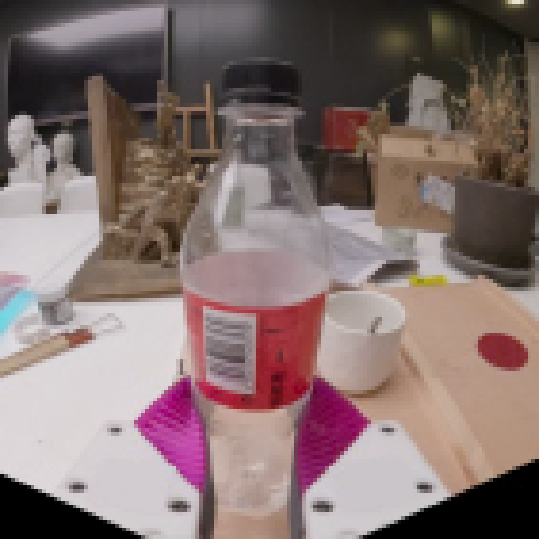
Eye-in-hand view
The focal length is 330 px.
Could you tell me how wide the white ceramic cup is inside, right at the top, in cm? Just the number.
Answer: 8.3
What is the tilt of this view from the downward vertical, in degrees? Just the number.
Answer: 67
